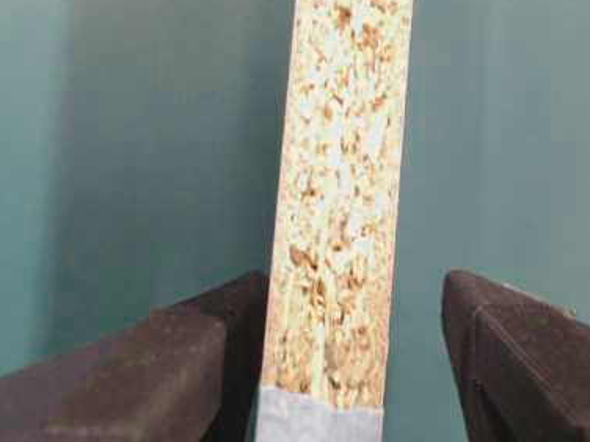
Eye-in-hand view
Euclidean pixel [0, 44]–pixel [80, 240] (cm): 4
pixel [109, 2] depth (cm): 18
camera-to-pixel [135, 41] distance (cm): 18
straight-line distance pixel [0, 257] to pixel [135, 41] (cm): 4
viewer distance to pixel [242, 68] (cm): 18
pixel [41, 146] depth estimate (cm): 17
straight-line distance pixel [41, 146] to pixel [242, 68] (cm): 4
